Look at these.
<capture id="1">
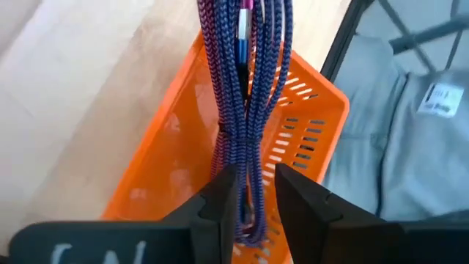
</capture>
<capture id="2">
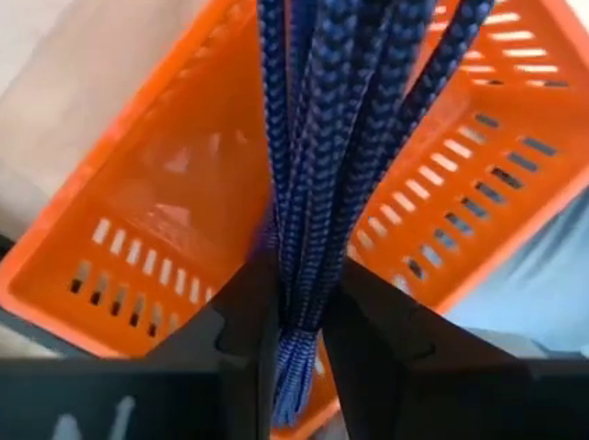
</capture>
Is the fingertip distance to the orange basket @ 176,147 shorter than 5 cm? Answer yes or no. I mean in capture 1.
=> No
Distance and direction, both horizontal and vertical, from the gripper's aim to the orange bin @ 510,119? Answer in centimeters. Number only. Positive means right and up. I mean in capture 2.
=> 8.0, 2.5
